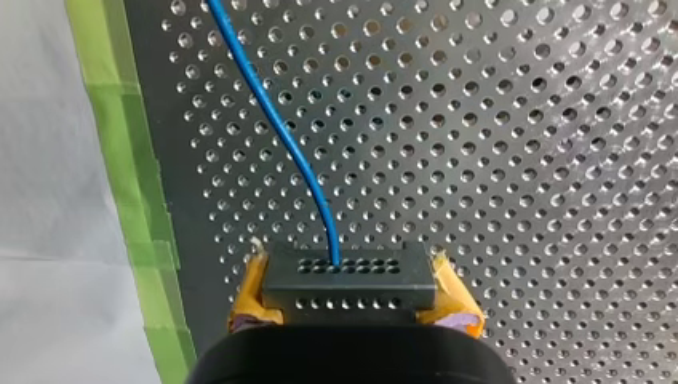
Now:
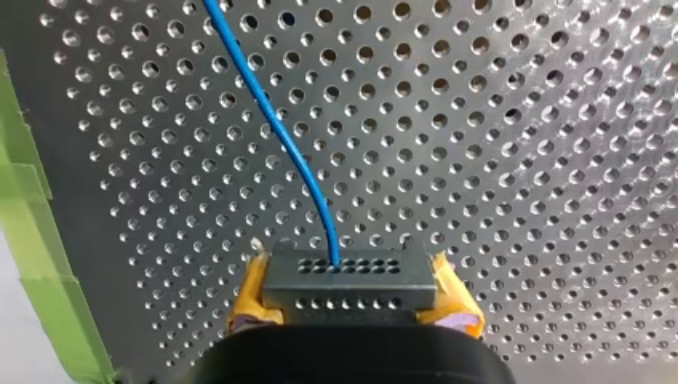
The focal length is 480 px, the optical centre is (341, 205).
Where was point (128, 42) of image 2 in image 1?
[256, 161]
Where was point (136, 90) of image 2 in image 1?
[257, 194]
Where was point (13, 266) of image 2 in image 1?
[139, 316]
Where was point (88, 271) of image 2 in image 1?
[199, 323]
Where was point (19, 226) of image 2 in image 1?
[150, 287]
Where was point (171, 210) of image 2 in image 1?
hidden
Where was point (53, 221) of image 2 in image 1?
[177, 284]
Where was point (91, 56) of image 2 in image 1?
[226, 169]
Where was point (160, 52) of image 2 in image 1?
[279, 168]
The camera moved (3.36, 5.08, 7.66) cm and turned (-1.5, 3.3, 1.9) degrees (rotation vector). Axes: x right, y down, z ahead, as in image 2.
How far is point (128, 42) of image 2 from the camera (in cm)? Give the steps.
Same point in image 1: (256, 161)
Lens distortion: small
Corrected for the turn = (256, 161) rotated by (1.5, -3.3, -1.9) degrees = (225, 151)
Parallax in y = 151 - 42 = 109 px
Pixels from centre = 151 - 205 = -54 px
Depth = (focal length * move down - pixels from centre * move ahead) / parallax = (480 * 5.08 - (-54) * 7.66) / 109 = (2438.4 - (-413.64)) / 109 = 2852.04 / 109 = 26.2 cm
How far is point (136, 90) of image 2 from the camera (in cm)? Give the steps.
Same point in image 1: (257, 194)
Lens distortion: small
Corrected for the turn = (257, 194) rotated by (1.5, -3.3, -1.9) degrees = (228, 185)
Parallax in y = 185 - 90 = 95 px
Pixels from centre = 185 - 205 = -20 px
Depth = (focal length * move down - pixels from centre * move ahead) / parallax = (480 * 5.08 - (-20) * 7.66) / 95 = (2438.4 - (-153.2)) / 95 = 2591.6 / 95 = 27.3 cm
